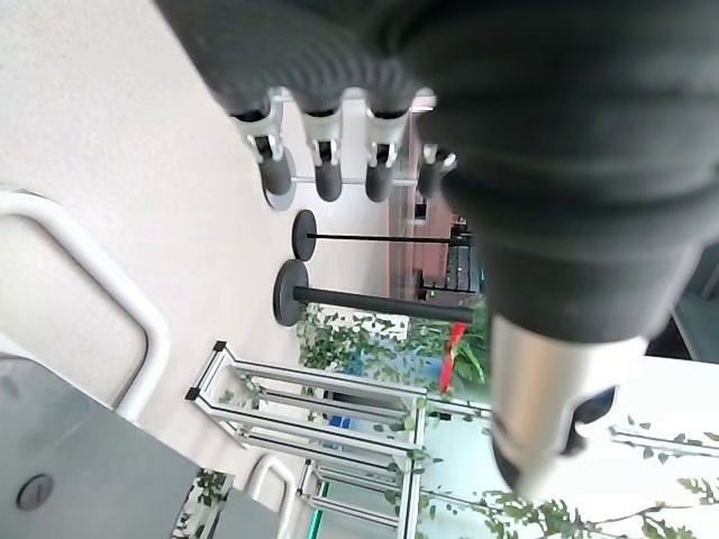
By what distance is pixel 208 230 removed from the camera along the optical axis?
96.8 centimetres

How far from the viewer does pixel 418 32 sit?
0.062 meters

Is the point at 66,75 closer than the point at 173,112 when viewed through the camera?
Yes

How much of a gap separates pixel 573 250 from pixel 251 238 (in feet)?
3.904

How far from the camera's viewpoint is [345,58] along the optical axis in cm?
7.8

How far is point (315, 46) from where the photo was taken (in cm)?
7.5

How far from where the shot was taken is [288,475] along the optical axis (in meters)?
1.300

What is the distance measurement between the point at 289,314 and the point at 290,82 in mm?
1352

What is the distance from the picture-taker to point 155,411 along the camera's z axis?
2.717ft

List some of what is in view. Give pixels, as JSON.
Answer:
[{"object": "metal frame rack", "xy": [303, 394]}]

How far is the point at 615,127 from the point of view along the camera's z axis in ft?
0.171

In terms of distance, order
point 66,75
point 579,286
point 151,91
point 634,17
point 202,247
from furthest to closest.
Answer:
point 202,247
point 151,91
point 66,75
point 579,286
point 634,17

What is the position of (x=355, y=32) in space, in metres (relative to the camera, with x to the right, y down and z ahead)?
(-0.002, -0.051, 0.070)

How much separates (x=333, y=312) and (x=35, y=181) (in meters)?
1.059

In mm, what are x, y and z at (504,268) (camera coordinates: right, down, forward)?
(30, -4, 75)

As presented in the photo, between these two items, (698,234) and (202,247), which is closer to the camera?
(698,234)

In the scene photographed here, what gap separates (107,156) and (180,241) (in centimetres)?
23.8

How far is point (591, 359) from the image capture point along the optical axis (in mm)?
77
